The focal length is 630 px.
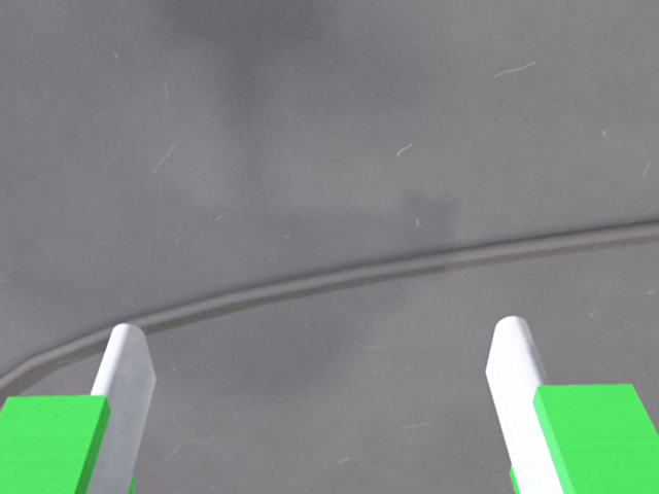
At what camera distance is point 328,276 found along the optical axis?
0.732 ft

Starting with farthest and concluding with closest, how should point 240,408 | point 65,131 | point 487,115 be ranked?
point 240,408 → point 65,131 → point 487,115

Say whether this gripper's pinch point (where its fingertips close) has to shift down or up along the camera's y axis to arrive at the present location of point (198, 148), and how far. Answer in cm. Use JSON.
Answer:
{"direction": "up", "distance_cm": 5.4}

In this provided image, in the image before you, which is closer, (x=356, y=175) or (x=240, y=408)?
(x=356, y=175)

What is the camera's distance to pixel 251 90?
195mm

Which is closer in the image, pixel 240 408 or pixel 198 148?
pixel 198 148

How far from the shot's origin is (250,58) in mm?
190

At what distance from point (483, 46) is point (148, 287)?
14.9cm

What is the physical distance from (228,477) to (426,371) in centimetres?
11.7

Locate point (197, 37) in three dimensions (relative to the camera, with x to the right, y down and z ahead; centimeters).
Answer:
(-4.0, -6.3, 18.8)

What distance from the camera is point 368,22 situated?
17.9 centimetres

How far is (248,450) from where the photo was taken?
28.4cm

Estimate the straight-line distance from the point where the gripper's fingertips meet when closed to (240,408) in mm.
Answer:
153

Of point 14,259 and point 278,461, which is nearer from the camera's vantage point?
point 14,259

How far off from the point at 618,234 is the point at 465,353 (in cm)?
7.1

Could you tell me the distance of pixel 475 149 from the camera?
0.640 feet

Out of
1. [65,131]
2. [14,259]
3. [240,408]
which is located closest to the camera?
[65,131]

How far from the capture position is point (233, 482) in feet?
0.98

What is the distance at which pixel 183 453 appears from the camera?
0.29 meters

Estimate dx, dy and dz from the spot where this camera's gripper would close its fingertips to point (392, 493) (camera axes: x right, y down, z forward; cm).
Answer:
(3.1, 9.2, 15.6)

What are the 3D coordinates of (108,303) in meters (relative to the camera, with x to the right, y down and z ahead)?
(-0.088, 0.022, 0.249)

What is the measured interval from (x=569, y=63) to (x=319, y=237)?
9.6cm

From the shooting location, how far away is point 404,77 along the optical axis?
7.34 inches

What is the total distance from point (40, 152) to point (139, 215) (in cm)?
3.9

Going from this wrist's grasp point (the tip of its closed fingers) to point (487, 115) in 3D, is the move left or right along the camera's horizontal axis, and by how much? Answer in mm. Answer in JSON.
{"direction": "right", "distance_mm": 49}

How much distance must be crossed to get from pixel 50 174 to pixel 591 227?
18.5cm

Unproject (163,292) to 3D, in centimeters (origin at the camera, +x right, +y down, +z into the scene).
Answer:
(-6.4, 1.8, 24.2)
